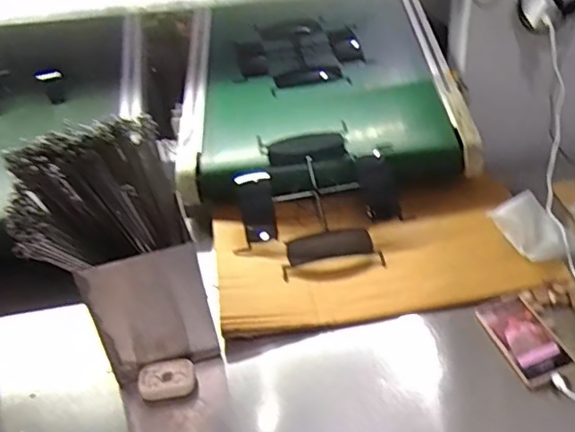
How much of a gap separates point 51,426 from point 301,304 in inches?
15.39

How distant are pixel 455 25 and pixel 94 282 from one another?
3.321 ft

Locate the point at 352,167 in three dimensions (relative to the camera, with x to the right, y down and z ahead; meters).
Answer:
(0.123, -0.090, 1.081)

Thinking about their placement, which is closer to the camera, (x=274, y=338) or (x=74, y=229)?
(x=74, y=229)

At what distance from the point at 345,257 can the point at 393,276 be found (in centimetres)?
9.2

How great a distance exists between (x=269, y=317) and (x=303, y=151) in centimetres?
34.8

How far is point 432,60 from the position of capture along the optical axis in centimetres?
127.1

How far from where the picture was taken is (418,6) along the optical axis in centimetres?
140.8

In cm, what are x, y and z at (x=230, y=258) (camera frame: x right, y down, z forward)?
(-9.7, 7.3, 99.3)

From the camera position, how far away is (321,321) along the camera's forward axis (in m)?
0.889

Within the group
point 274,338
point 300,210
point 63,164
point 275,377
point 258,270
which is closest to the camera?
point 63,164

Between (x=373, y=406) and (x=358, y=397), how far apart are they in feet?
0.166

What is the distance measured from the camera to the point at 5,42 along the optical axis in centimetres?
116.3

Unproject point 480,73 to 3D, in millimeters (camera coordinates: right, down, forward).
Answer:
(438, -321, 1297)

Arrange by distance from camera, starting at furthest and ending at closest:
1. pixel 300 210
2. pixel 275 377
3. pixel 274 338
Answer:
pixel 275 377 → pixel 300 210 → pixel 274 338

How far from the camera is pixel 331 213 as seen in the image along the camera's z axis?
1077 millimetres

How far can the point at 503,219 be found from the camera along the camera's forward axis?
3.256 ft

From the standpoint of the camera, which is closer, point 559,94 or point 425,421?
point 559,94

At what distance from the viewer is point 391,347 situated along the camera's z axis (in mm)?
1539

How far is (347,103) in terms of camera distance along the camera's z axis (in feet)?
4.875

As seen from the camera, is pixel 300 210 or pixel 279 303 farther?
pixel 300 210

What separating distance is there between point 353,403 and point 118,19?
111.1 centimetres

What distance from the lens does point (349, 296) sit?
922 millimetres
